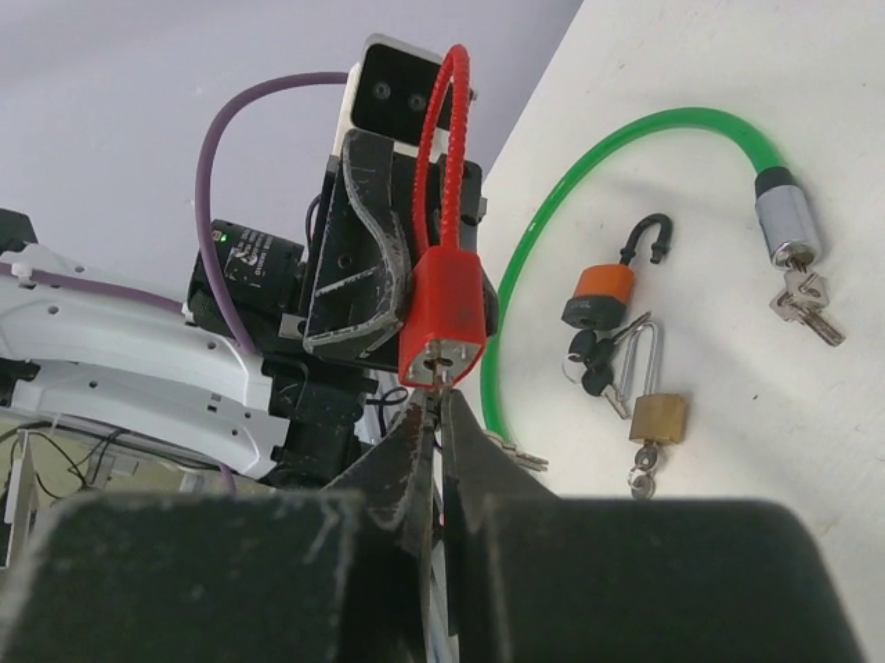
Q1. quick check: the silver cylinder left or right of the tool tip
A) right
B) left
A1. A

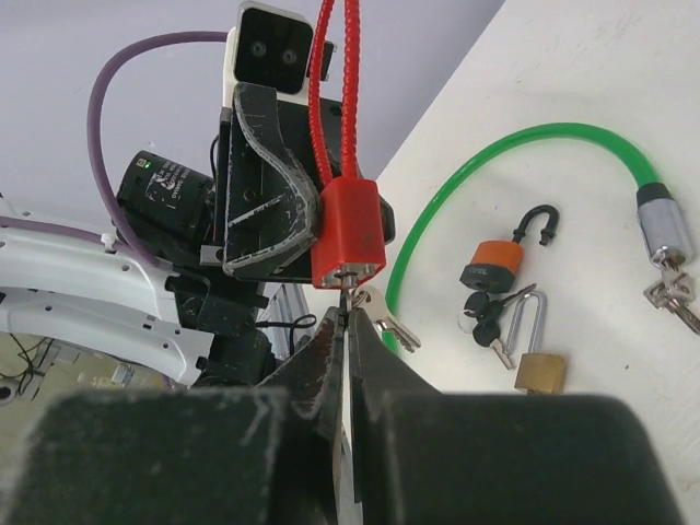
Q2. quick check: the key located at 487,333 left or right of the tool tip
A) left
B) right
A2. B

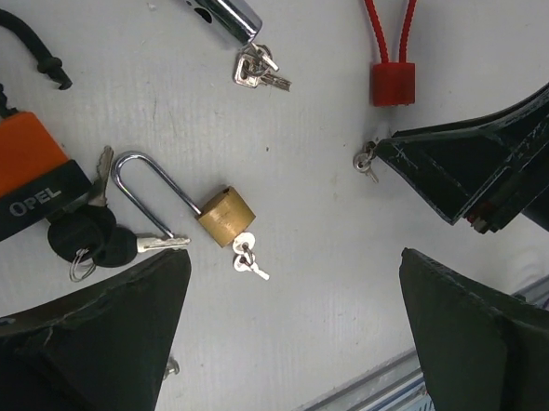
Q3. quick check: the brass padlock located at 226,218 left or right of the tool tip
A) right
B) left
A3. B

